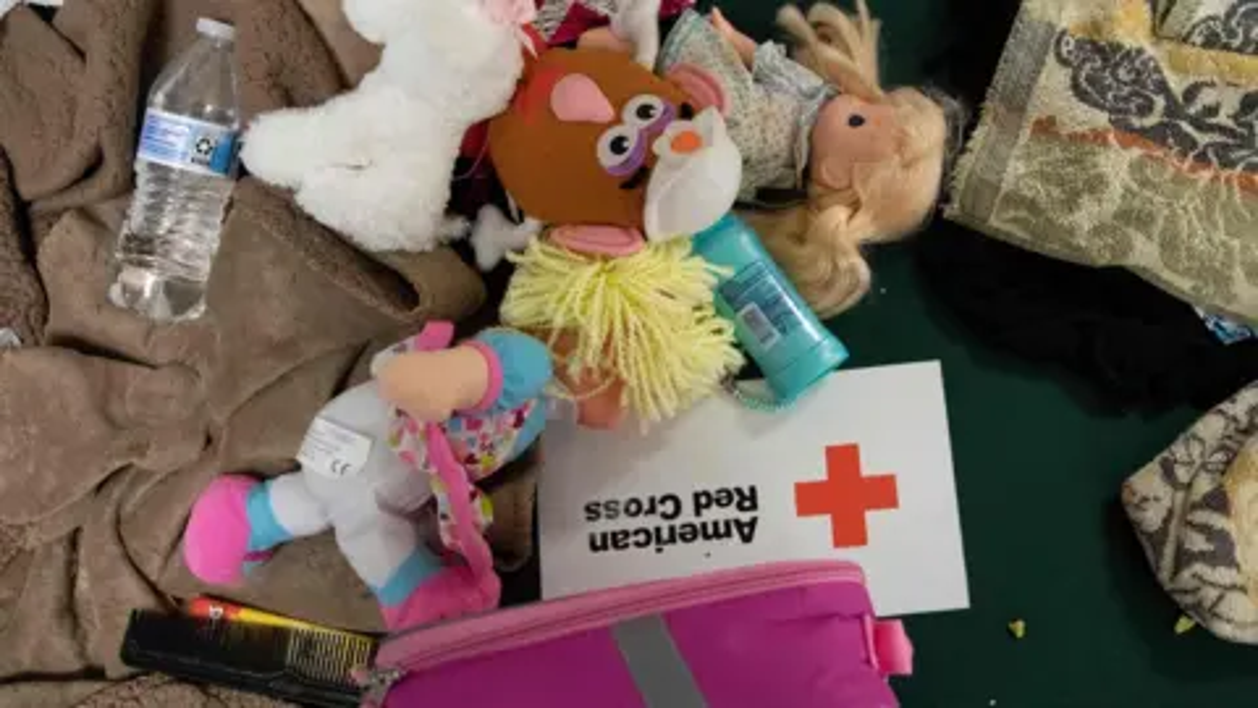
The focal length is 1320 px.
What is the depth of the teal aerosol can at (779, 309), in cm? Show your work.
Edge pixels: (693, 236), (810, 389)
Actual span ~ 13.8 cm
Span in the image = sqrt((810 - 693)**2 + (389 - 236)**2) = 193 px
Depth = focal length * actual span / span in the image = 1320 * 13.8 / 193 = 94.4 cm
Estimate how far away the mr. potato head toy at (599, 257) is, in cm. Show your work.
Edge pixels: (592, 44), (614, 424)
Actual span ~ 25.6 cm
Span in the image = sqrt((614 - 592)**2 + (424 - 44)**2) = 381 px
Depth = focal length * actual span / span in the image = 1320 * 25.6 / 381 = 88.7 cm
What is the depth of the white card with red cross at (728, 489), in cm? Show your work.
Edge pixels: (539, 526), (955, 483)
Actual span ~ 32.6 cm
Span in the image = sqrt((955 - 539)**2 + (526 - 483)**2) = 418 px
Depth = focal length * actual span / span in the image = 1320 * 32.6 / 418 = 102.9 cm
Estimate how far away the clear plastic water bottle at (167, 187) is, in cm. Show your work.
Edge pixels: (217, 19), (158, 321)
Actual span ~ 23.7 cm
Span in the image = sqrt((217 - 158)**2 + (321 - 19)**2) = 308 px
Depth = focal length * actual span / span in the image = 1320 * 23.7 / 308 = 101.6 cm
